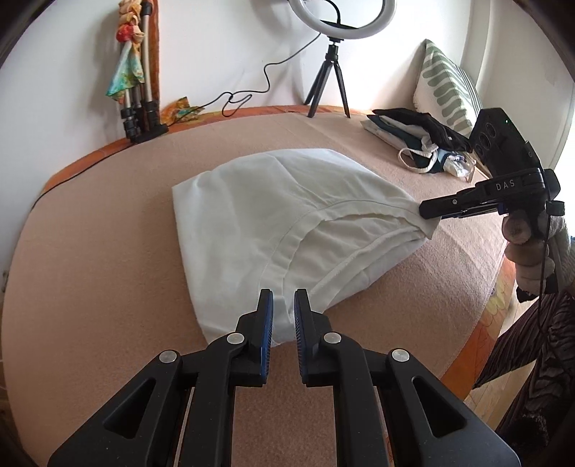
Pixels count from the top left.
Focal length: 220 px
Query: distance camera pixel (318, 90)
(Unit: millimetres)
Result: 431 mm
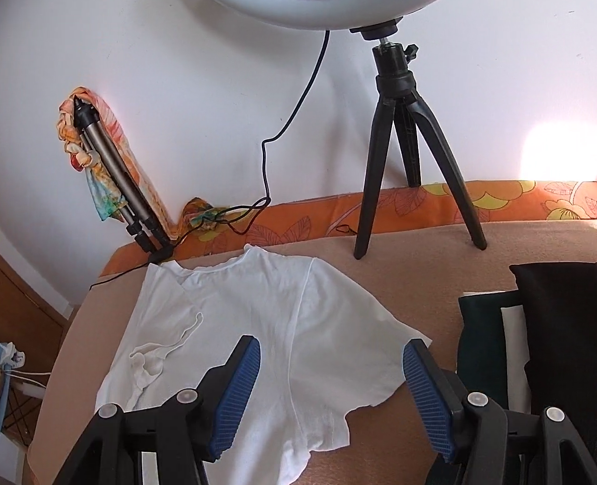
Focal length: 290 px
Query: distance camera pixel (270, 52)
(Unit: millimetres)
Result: 270 mm
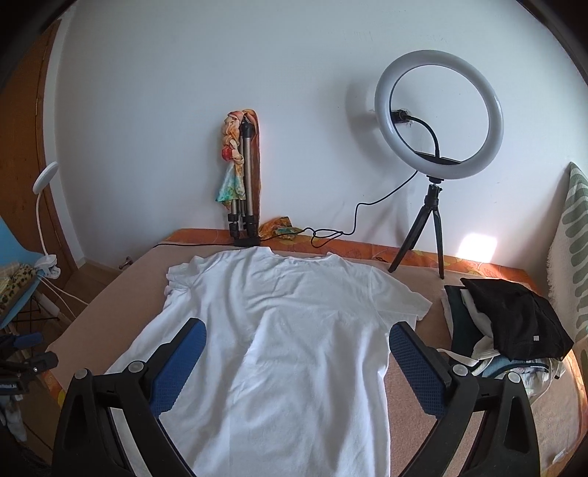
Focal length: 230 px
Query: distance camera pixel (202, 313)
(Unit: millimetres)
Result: 354 mm
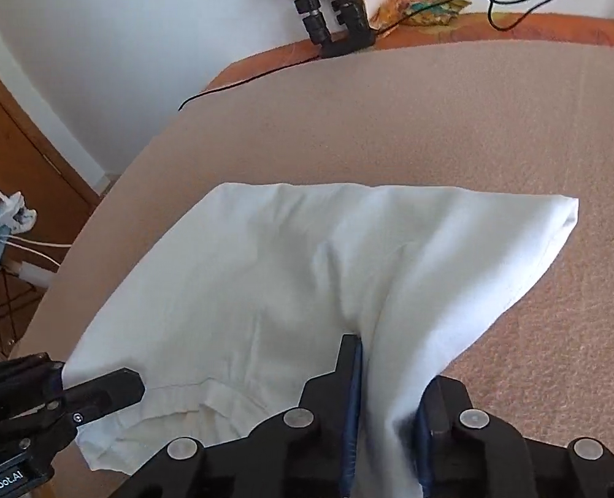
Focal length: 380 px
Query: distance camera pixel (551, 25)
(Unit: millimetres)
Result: 272 mm
